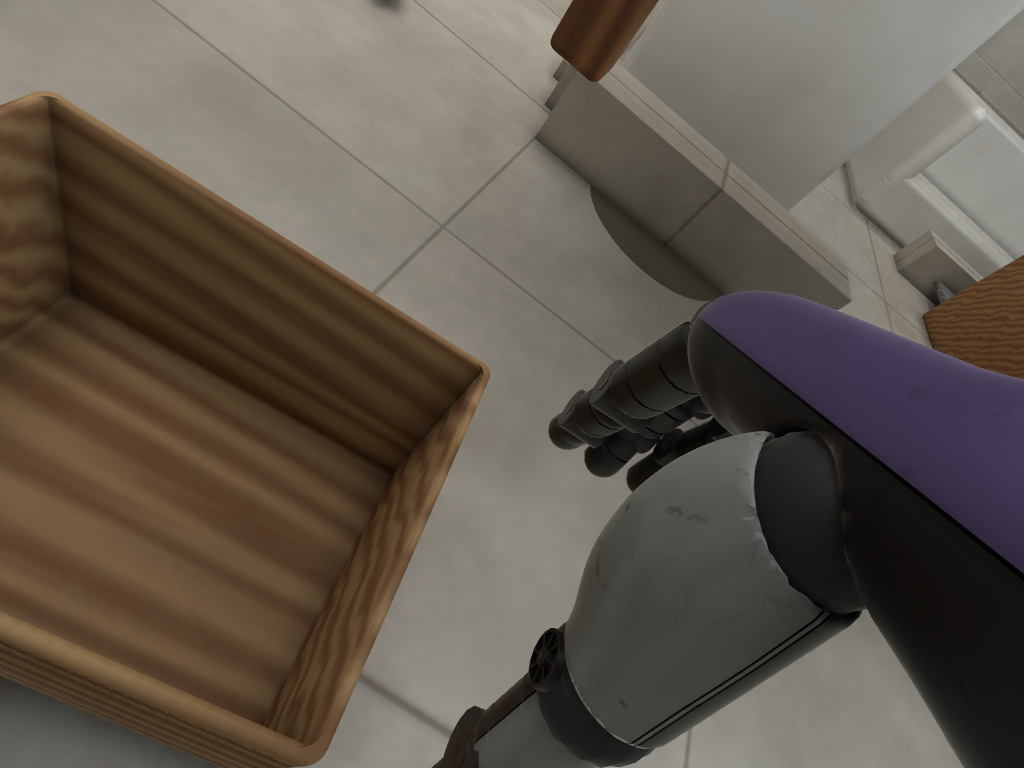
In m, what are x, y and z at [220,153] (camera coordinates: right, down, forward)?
(-0.381, -0.301, 0.731)

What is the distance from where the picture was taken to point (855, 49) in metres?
1.43

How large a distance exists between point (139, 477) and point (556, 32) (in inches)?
20.19

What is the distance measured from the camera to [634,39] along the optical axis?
199.5 cm

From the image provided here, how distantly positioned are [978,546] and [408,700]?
0.53 m

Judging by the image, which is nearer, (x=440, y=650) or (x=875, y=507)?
(x=875, y=507)

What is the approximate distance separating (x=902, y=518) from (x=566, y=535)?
0.62 m

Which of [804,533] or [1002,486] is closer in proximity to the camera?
[1002,486]

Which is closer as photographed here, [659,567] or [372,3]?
[659,567]

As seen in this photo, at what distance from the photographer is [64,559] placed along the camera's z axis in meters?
0.42

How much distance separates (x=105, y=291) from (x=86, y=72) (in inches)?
15.22

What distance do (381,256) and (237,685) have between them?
0.54 meters

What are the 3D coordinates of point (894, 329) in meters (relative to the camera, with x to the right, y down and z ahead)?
(1.218, -0.174, 1.782)

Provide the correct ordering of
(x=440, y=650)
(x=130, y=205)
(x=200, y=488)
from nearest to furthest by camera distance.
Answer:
(x=130, y=205) < (x=200, y=488) < (x=440, y=650)

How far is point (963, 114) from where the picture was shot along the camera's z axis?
204.5 centimetres

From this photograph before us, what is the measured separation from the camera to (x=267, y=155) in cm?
77.2

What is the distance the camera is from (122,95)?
69.9 centimetres

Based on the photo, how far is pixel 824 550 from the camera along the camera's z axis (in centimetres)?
10.9

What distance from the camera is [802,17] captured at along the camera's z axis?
4.668 feet

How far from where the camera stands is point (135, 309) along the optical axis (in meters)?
0.51

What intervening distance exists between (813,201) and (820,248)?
1.00m

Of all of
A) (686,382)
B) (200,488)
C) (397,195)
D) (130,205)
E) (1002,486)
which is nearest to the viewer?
(1002,486)

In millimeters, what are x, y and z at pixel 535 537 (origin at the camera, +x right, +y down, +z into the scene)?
(28, 183, 668)
